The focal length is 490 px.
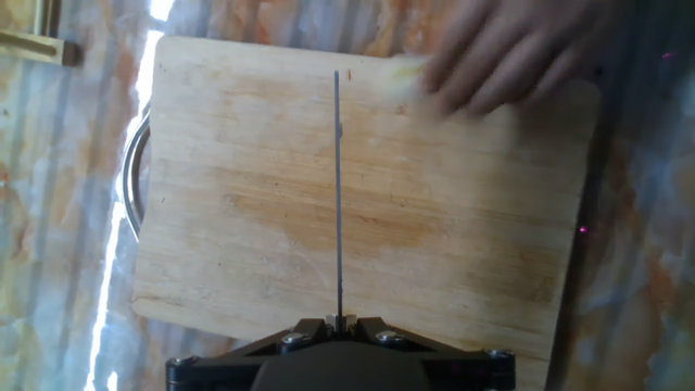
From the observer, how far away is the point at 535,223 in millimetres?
348

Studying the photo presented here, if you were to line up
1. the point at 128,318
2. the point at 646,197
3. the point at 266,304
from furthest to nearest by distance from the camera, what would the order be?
1. the point at 128,318
2. the point at 266,304
3. the point at 646,197

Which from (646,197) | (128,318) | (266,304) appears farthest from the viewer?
(128,318)

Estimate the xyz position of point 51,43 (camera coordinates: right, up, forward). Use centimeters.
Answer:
(-25.1, 12.3, 41.3)

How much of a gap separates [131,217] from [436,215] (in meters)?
0.260

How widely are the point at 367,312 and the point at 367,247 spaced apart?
0.167 feet

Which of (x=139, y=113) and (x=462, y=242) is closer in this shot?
(x=462, y=242)

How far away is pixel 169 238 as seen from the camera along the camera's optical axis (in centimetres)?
40.5

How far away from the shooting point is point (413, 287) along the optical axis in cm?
37.0

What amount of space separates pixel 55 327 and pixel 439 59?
418mm

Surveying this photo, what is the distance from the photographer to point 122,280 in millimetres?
436

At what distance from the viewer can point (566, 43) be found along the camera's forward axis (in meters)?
0.256

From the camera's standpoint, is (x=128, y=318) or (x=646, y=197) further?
(x=128, y=318)

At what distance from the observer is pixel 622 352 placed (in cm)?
36.0

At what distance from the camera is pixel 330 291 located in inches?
15.06

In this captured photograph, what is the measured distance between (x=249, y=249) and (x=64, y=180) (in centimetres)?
18.8

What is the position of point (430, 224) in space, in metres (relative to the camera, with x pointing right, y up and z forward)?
(0.059, -0.025, 0.362)

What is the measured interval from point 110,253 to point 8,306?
12.6cm

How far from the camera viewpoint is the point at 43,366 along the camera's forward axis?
1.514ft

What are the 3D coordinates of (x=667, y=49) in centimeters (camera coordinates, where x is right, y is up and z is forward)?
(21.7, 9.7, 33.7)

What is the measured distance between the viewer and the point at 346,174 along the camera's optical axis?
1.214 feet

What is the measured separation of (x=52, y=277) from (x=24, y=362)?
3.65 inches

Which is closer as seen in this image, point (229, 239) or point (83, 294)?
point (229, 239)
